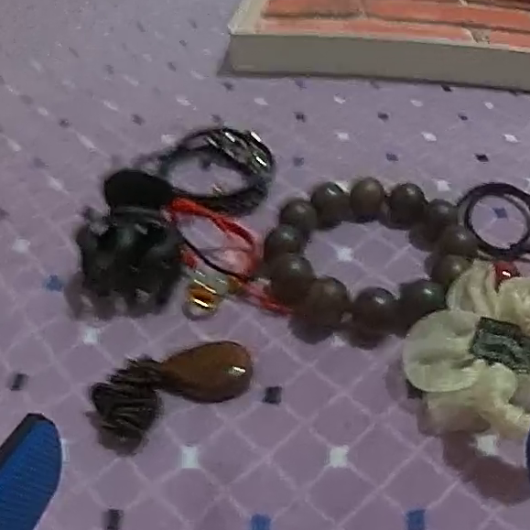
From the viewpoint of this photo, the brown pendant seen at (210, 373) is 21 cm away.
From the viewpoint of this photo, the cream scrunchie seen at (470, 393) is 18 cm away.
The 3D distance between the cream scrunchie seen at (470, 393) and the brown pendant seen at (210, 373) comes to 9 cm.
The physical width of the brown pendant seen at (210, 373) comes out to 2 cm.
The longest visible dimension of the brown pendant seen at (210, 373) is 4 cm.
